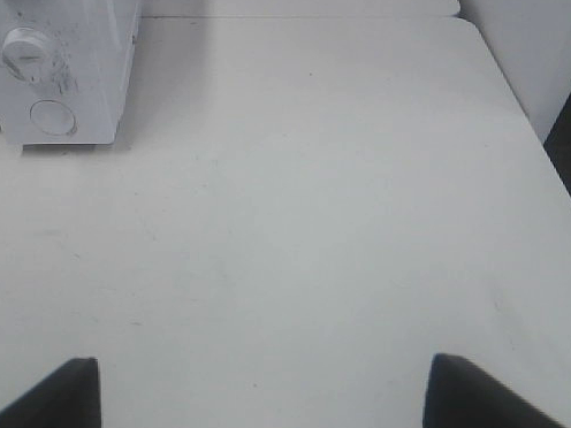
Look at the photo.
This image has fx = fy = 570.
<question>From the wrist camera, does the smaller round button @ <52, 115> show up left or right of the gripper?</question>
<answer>Left.</answer>
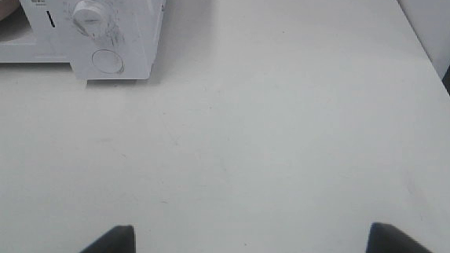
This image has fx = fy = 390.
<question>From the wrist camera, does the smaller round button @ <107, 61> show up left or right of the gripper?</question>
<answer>Left.</answer>
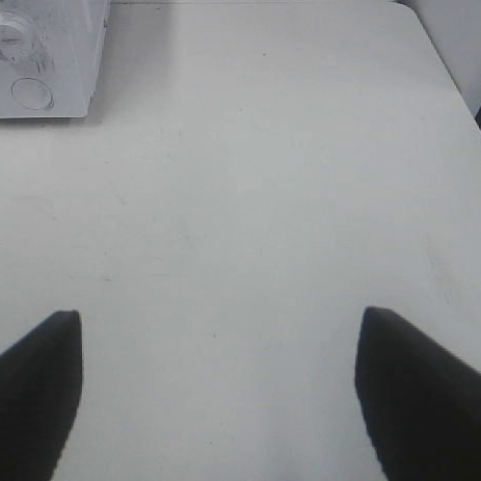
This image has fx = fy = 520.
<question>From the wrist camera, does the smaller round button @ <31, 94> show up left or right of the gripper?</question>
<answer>Left.</answer>
